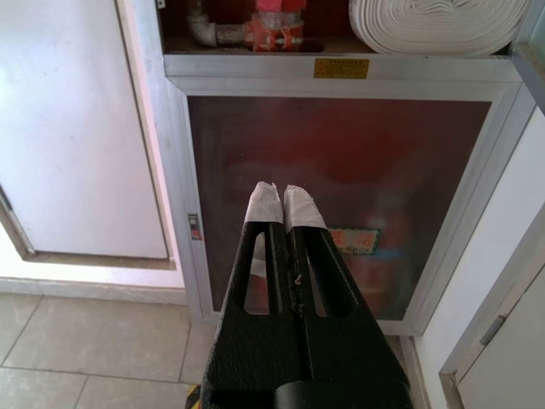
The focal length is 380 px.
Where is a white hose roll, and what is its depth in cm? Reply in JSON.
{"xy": [410, 27], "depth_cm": 63.3}
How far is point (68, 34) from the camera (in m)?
0.87
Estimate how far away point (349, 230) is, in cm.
89.1
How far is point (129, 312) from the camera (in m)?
1.39
